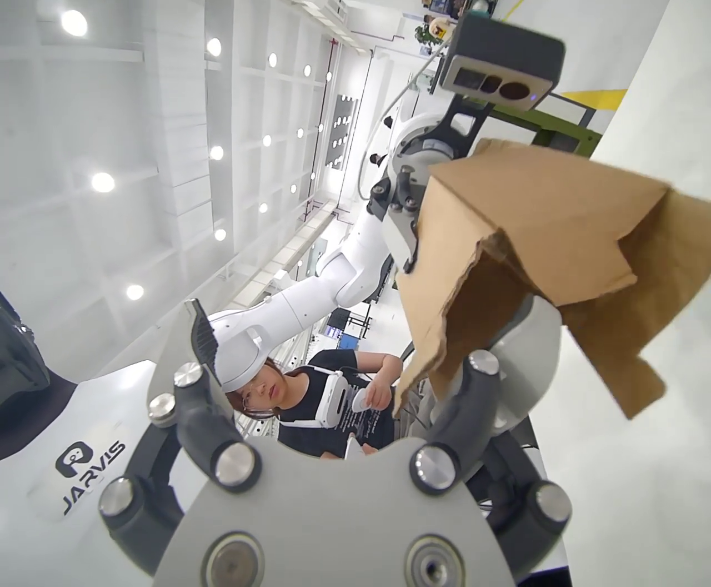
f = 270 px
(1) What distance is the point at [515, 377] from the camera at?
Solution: The scene depth at the point at [515, 377] is 0.08 m.
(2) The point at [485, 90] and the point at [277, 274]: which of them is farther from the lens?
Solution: In this photo, of the point at [485, 90] and the point at [277, 274], the more distant one is the point at [277, 274].
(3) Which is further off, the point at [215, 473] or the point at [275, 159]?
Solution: Of the point at [215, 473] and the point at [275, 159], the one sitting further away is the point at [275, 159].
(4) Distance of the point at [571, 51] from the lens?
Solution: From where the picture was taken, the point at [571, 51] is about 1.47 m away.
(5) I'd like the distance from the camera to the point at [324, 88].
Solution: From where the picture was taken, the point at [324, 88] is about 6.09 m away.
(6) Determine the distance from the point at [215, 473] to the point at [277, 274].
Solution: The real-world distance between the point at [215, 473] and the point at [277, 274] is approximately 6.05 m.
